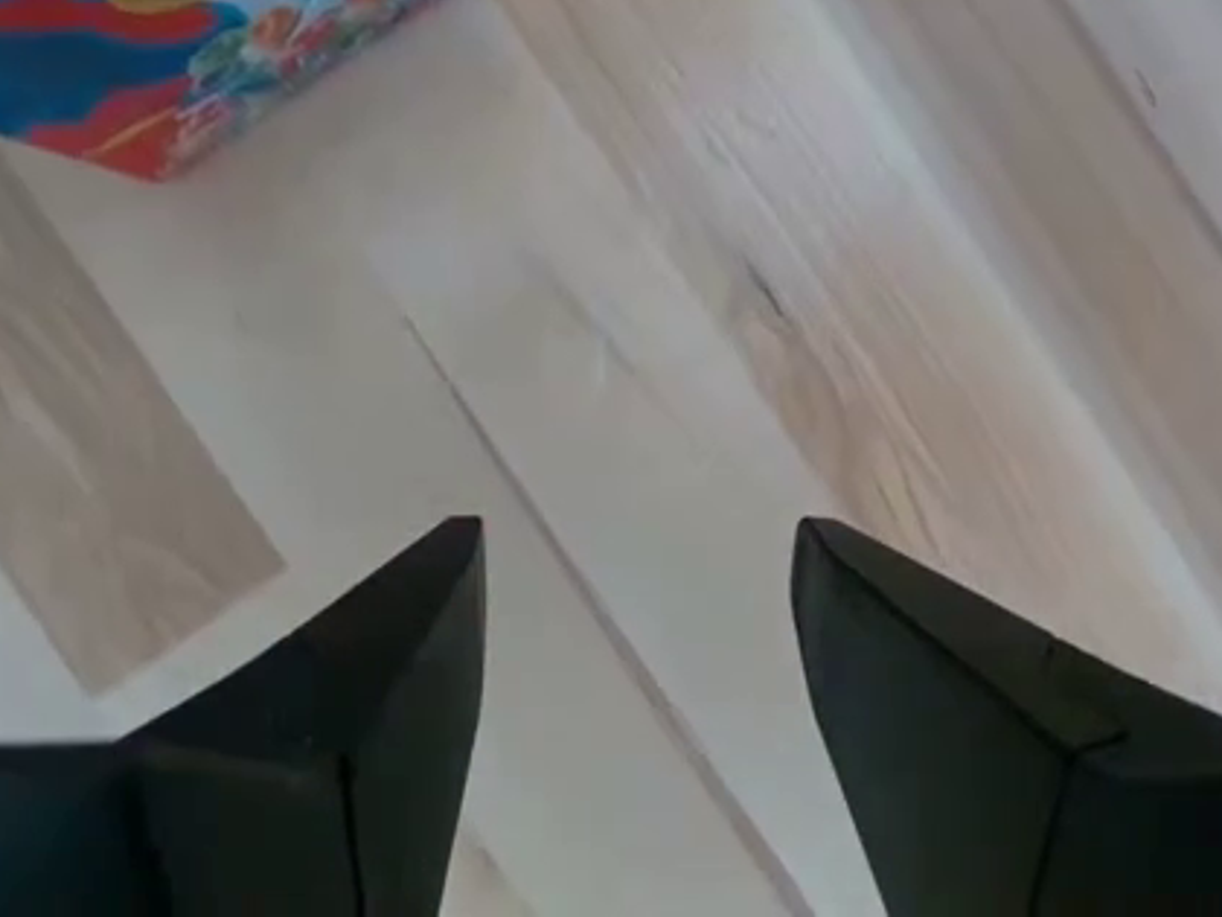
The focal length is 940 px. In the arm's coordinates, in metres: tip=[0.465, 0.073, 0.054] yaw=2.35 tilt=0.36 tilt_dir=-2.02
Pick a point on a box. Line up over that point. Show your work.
Box: at (94, 10)
Where the gripper would land: (650, 501)
Error right in the image ~ -0.061 m
Error up in the image ~ 0.062 m
Image right, in the arm's axes = (cos(yaw), sin(yaw)) = (cos(2.35), sin(2.35)) = (-0.703, 0.711)
Image up, in the arm's axes = (-sin(yaw), cos(yaw)) = (-0.711, -0.703)
Move = error right * image right + error up * image up = -0.061 * (-0.703, 0.711) + 0.062 * (-0.711, -0.703) = (-0.001, -0.087) m
Target = tip + move = (0.465, 0.073) + (-0.001, -0.087) = (0.464, -0.014) m
Distance to move = sqrt((-0.001)**2 + (-0.087)**2) = 0.087 m
Lined up to begin with (within 0.02 m)? 0.087 >= 0.02, so no
